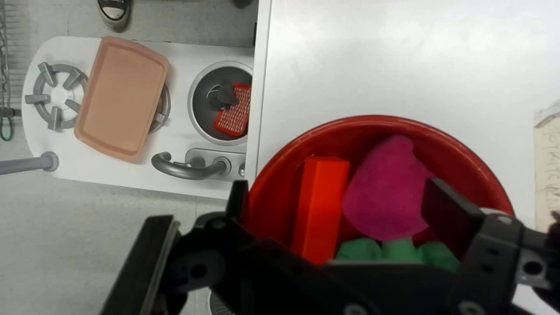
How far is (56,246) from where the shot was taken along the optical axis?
4.007ft

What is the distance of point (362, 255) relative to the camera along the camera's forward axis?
22.9 centimetres

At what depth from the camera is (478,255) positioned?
0.295 feet

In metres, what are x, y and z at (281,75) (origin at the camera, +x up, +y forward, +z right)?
(0.062, 0.242, 0.002)

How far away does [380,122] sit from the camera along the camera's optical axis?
0.619 ft

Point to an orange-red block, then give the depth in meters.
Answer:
(321, 205), 0.215 meters

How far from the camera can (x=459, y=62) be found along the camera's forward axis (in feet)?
0.739

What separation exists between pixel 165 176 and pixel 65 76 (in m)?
0.290

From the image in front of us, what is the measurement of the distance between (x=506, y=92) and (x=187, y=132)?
1.808ft

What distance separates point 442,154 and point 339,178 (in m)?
0.064

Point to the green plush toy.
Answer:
(400, 250)

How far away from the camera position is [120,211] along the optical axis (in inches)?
46.13

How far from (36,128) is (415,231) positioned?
0.777 meters

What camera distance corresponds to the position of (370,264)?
9.7 cm

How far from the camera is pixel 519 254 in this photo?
3.62 inches

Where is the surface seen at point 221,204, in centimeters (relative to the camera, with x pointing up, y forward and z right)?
(-16.4, 111.2, -20.1)

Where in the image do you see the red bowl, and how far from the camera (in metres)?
[380,120], 0.189 metres

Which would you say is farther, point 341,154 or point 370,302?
point 341,154

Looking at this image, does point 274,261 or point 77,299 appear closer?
point 274,261

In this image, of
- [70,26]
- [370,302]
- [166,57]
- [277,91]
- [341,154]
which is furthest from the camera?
[70,26]
